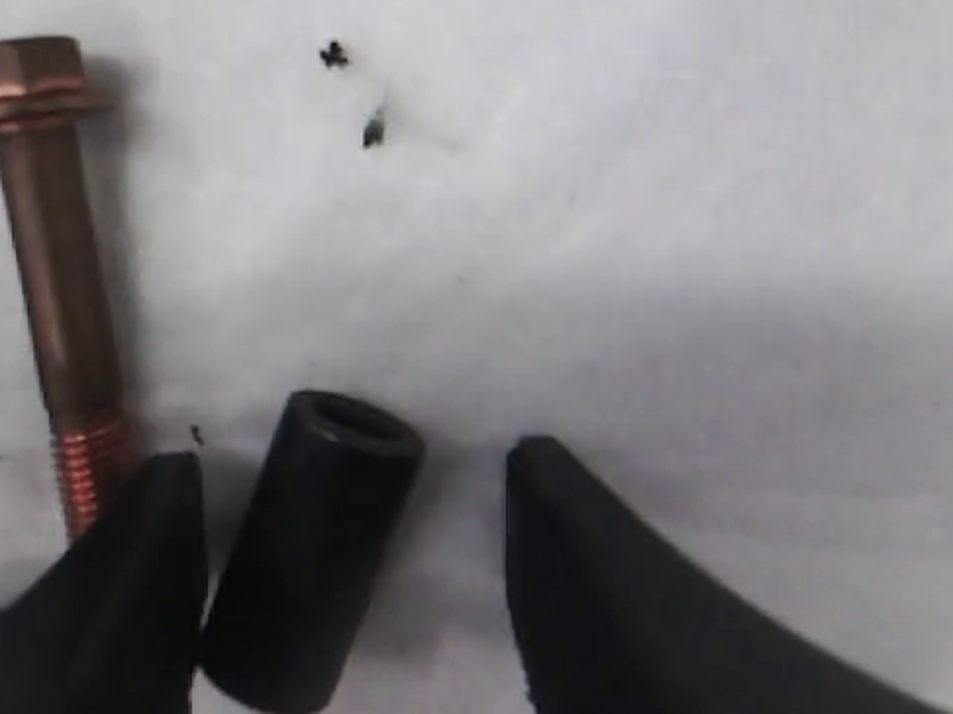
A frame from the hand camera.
<question>Let me know the depth of the black sleeve near (306, 569).</question>
<answer>around 11.1cm</answer>
<question>Locate the copper bolt and estimate the distance from the camera (centimeters).</question>
<answer>(53, 285), 11.9cm</answer>
